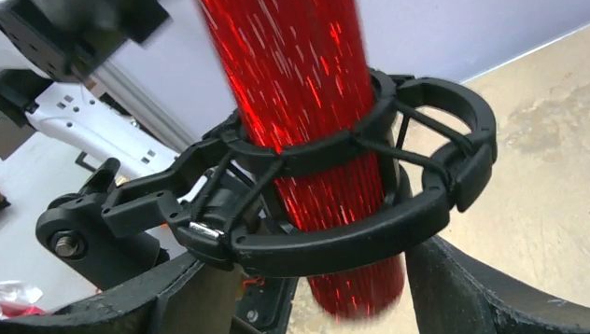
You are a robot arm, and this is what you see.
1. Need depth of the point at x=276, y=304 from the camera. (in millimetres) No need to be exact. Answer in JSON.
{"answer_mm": 477}
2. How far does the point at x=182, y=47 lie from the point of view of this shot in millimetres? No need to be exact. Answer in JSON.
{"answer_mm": 680}
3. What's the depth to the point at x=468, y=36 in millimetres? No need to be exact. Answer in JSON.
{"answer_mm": 557}
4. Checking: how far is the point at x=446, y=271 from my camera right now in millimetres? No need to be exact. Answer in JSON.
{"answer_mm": 95}
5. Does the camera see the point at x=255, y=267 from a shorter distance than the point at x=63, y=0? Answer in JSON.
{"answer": true}
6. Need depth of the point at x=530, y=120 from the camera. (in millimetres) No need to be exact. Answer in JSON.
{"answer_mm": 423}
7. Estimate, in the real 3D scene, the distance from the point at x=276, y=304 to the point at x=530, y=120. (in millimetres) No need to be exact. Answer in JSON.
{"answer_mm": 354}
